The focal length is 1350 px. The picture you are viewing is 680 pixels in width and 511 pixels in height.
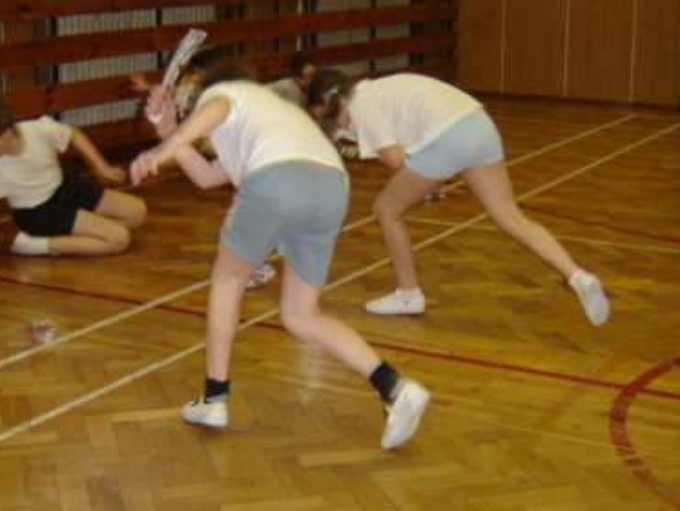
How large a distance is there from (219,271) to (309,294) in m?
0.28

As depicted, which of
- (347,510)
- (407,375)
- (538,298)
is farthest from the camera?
(538,298)

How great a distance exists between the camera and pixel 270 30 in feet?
33.8

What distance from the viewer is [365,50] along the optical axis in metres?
11.9

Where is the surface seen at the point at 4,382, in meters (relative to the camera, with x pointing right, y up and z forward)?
(-1.15, -0.44, 4.68)

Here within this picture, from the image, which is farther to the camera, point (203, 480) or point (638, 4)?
point (638, 4)

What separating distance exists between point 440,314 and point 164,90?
2007 mm

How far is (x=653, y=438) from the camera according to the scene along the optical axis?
162 inches

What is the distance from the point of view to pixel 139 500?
145 inches

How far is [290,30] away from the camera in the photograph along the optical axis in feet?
34.6

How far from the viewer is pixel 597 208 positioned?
791 centimetres

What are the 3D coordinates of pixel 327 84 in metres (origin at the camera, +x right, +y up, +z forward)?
(-0.04, 0.56, 4.48)

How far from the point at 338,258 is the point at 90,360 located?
6.27ft

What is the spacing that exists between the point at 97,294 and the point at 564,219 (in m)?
2.89

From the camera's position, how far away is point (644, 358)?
4.96 m

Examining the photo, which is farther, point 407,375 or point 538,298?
point 538,298

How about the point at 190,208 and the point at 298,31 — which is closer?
the point at 190,208

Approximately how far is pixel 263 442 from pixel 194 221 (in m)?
3.46

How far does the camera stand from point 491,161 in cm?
505

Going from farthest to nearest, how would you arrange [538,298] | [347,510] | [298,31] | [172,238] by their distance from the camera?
1. [298,31]
2. [172,238]
3. [538,298]
4. [347,510]

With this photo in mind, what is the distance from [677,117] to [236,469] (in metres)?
9.23

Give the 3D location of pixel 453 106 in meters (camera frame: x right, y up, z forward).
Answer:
(0.42, 0.55, 5.01)

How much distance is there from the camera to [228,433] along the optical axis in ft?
13.8
